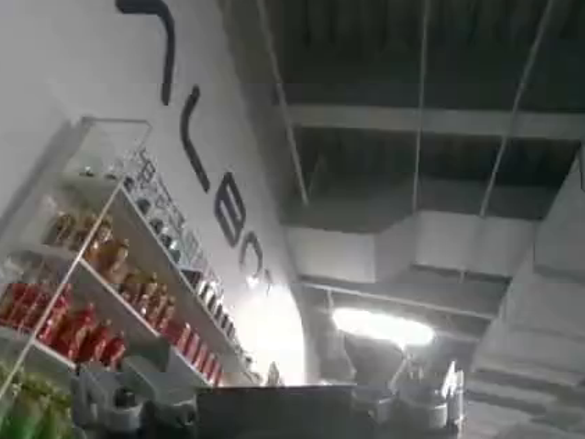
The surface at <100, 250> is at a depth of 1.76 m.
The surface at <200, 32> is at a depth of 2.91 m.
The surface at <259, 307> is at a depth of 4.74 m.
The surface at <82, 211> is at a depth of 1.76 m.
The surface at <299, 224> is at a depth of 5.17 m.
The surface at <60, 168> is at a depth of 1.71 m.
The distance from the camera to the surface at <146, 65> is 2.38 m.
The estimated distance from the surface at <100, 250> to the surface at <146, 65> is 1.12 m.
